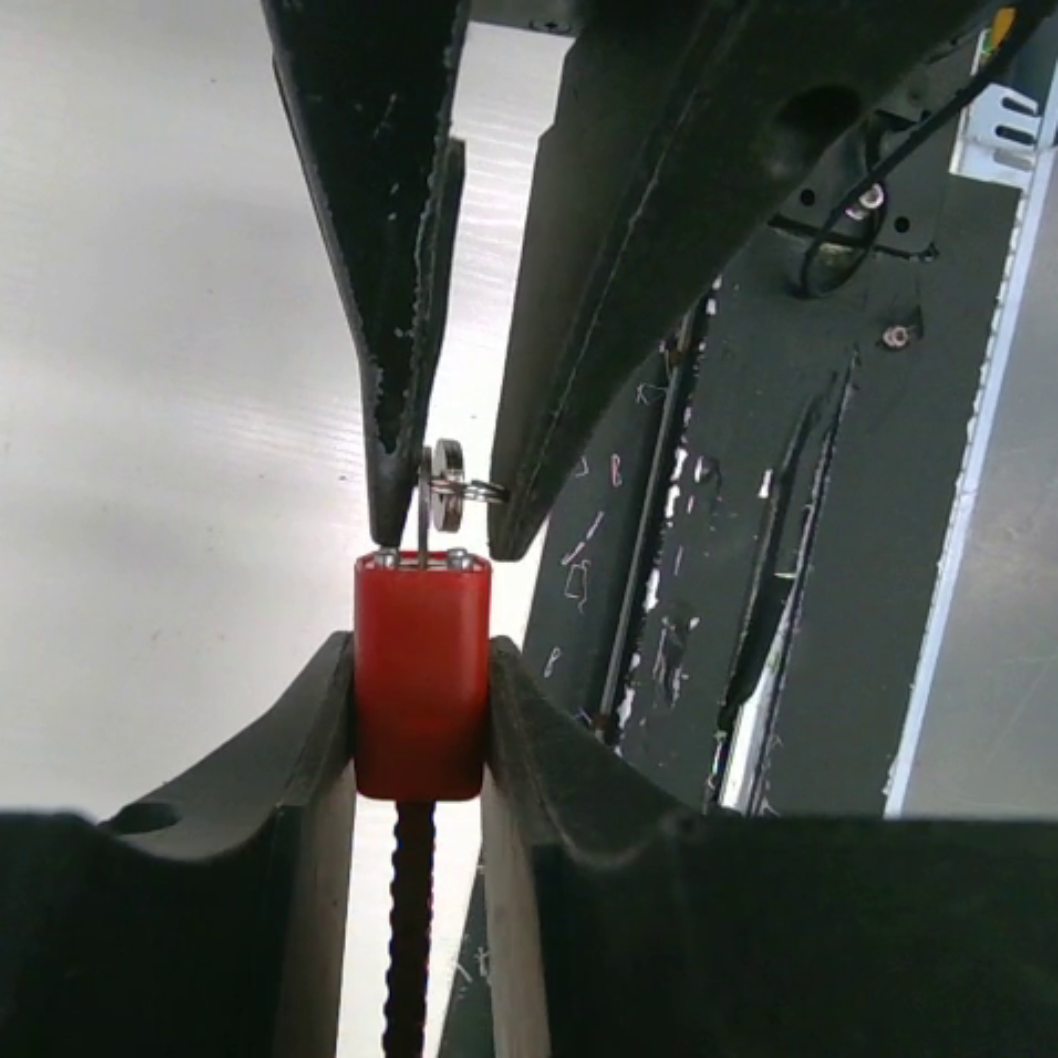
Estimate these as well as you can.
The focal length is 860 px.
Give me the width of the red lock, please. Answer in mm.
17
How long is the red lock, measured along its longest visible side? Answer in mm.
30
